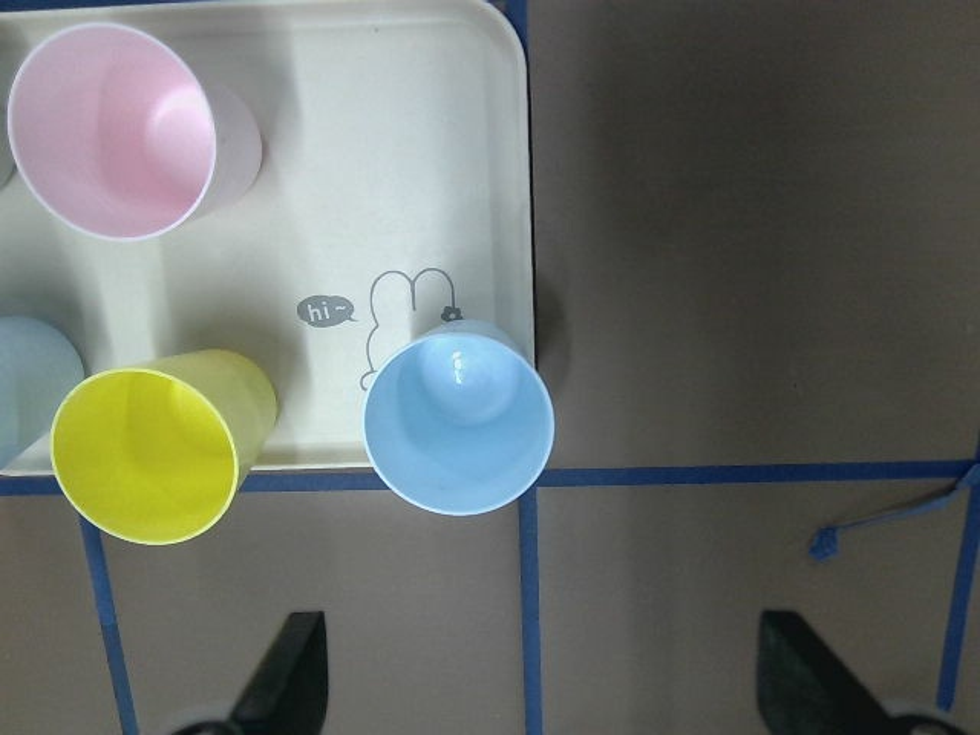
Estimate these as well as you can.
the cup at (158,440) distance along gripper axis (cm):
18
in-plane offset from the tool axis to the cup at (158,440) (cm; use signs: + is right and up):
-17, +0
